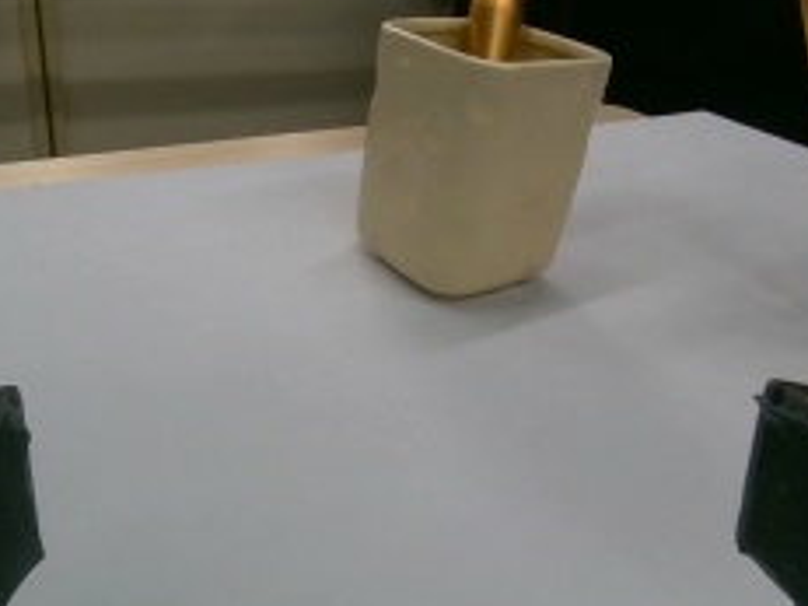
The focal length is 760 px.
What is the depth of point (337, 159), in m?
0.50
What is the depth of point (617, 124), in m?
0.63
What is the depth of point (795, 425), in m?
0.08
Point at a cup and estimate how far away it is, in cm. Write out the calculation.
Pixel: (480, 141)
Edges: (461, 295), (493, 66)
Span in pixels = √((493 − 461)² + (295 − 66)²) = 231 px
Physical span ≈ 9.9 cm
Distance from the camera = focal length × physical span ÷ span in pixels = 760 × 9.9 ÷ 231 = 32.6 cm
